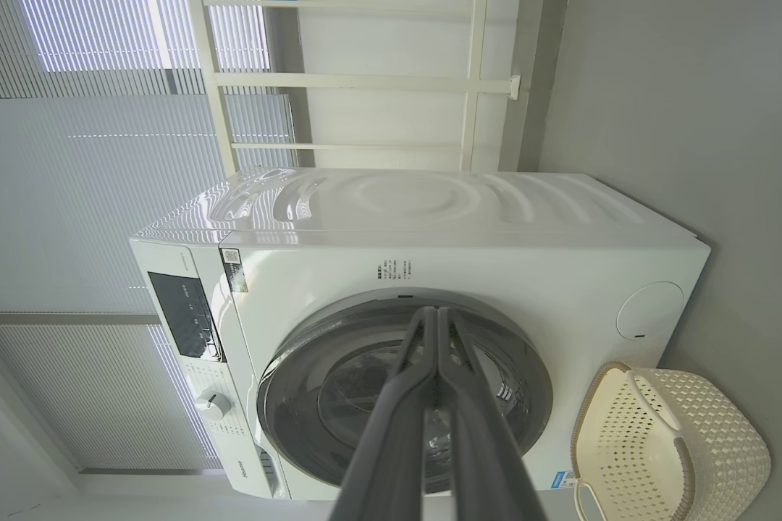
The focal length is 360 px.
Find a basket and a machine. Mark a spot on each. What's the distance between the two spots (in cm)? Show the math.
Basket: pixel (724, 449), depth ≈ 38.2 cm
Machine: pixel (471, 247), depth ≈ 44.5 cm
Offset in the image plane ≈ 35.7 cm
Depth offset = 44.5 - 38.2 = 6.3 cm
Distance = sqrt(offset in the image plane^2 + depth offset^2) = sqrt(35.7^2 + 6.3^2) = 36.3 cm
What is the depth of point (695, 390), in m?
0.453
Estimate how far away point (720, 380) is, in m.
0.485
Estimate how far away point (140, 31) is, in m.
1.050
